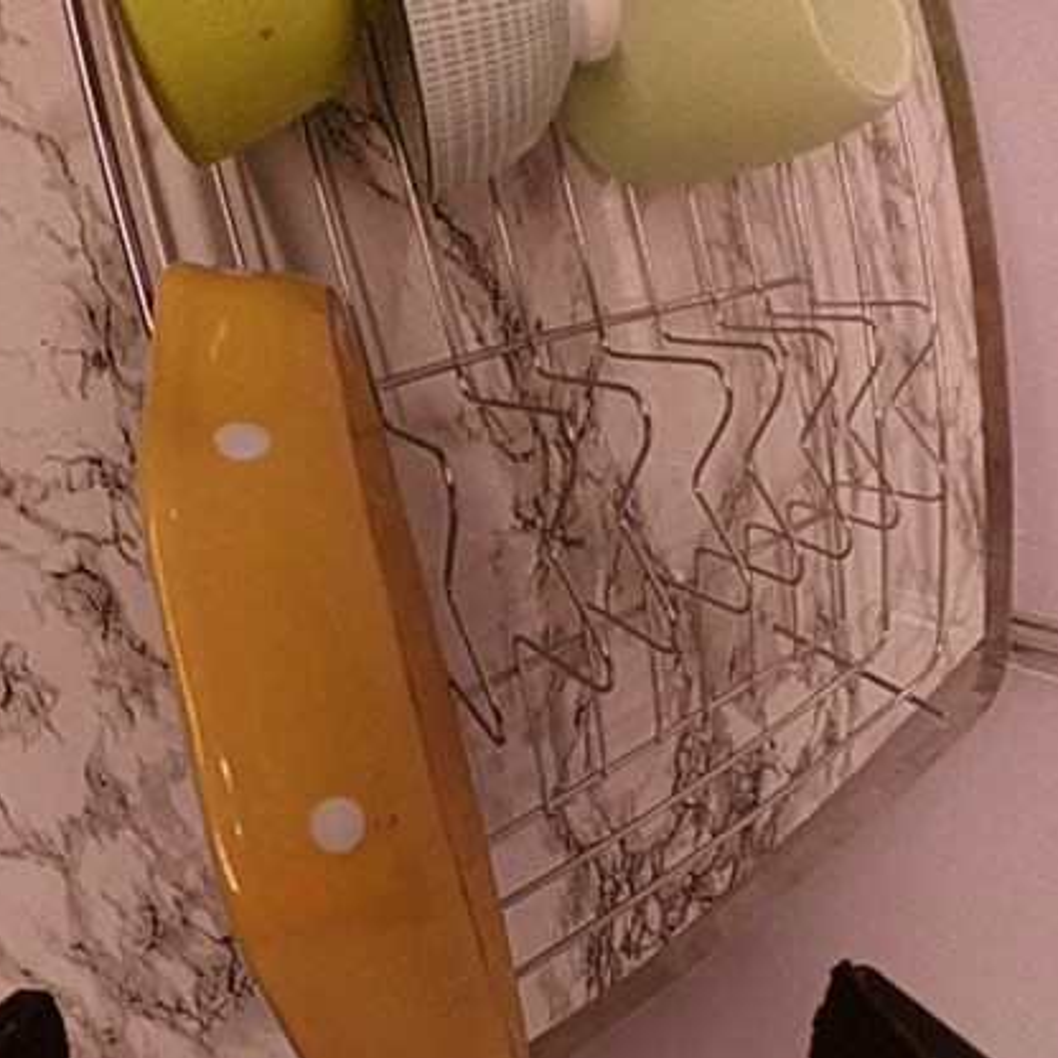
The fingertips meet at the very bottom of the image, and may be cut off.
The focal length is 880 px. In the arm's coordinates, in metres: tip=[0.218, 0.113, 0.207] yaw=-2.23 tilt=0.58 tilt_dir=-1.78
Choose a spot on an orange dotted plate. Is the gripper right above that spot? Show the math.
Orange dotted plate: pixel (319, 764)
Spot straight below the gripper: (407, 1000)
Offset right in the image ≈ -0.007 m
Offset up in the image ≈ 0.032 m
Image right, in the arm's axes = (cos(yaw), sin(yaw)) = (cos(-2.23), sin(-2.23)) = (-0.612, -0.790)
Image up, in the arm's axes = (-sin(yaw), cos(yaw)) = (0.790, -0.612)
Move = offset right × image right + offset up × image up = -0.007 × (-0.612, -0.790) + 0.032 × (0.790, -0.612) = (0.030, -0.014) m
Target = tip + move = (0.218, 0.113) + (0.030, -0.014) = (0.248, 0.099) m
Length of the move = √(0.030² + (-0.014)²) = 0.033 m
Lined up (within 0.02 m)? 0.033 ≥ 0.02, so no
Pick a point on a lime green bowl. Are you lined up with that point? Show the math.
Lime green bowl: pixel (240, 57)
Spot straight below the gripper: (407, 1000)
Offset right in the image ≈ 0.012 m (as if seen from straight overhead; perspective puts the point's pixel left of the landing spot)
Offset up in the image ≈ 0.145 m
Image right, in the arm's axes = (cos(yaw), sin(yaw)) = (cos(-2.23), sin(-2.23)) = (-0.612, -0.790)
Image up, in the arm's axes = (-sin(yaw), cos(yaw)) = (0.790, -0.612)
Move = offset right × image right + offset up × image up = 0.012 × (-0.612, -0.790) + 0.145 × (0.790, -0.612) = (0.107, -0.098) m
Target = tip + move = (0.218, 0.113) + (0.107, -0.098) = (0.325, 0.015) m
Length of the move = √(0.107² + (-0.098)²) = 0.145 m
Lined up (within 0.02 m)? 0.145 ≥ 0.02, so no
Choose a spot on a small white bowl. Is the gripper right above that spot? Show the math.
Small white bowl: pixel (481, 72)
Spot straight below the gripper: (407, 1000)
Offset right in the image ≈ 0.064 m
Offset up in the image ≈ 0.147 m
Image right, in the arm's axes = (cos(yaw), sin(yaw)) = (cos(-2.23), sin(-2.23)) = (-0.612, -0.790)
Image up, in the arm's axes = (-sin(yaw), cos(yaw)) = (0.790, -0.612)
Move = offset right × image right + offset up × image up = 0.064 × (-0.612, -0.790) + 0.147 × (0.790, -0.612) = (0.077, -0.141) m
Target = tip + move = (0.218, 0.113) + (0.077, -0.141) = (0.295, -0.028) m
Length of the move = √(0.077² + (-0.141)²) = 0.161 m
Lined up (within 0.02 m)? 0.161 ≥ 0.02, so no
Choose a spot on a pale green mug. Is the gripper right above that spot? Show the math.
Pale green mug: pixel (733, 77)
Spot straight below the gripper: (407, 1000)
Offset right in the image ≈ 0.151 m
Offset up in the image ≈ 0.169 m
Image right, in the arm's axes = (cos(yaw), sin(yaw)) = (cos(-2.23), sin(-2.23)) = (-0.612, -0.790)
Image up, in the arm's axes = (-sin(yaw), cos(yaw)) = (0.790, -0.612)
Move = offset right × image right + offset up × image up = 0.151 × (-0.612, -0.790) + 0.169 × (0.790, -0.612) = (0.041, -0.223) m
Target = tip + move = (0.218, 0.113) + (0.041, -0.223) = (0.259, -0.110) m
Length of the move = √(0.041² + (-0.223)²) = 0.227 m
Lined up (within 0.02 m)? 0.227 ≥ 0.02, so no
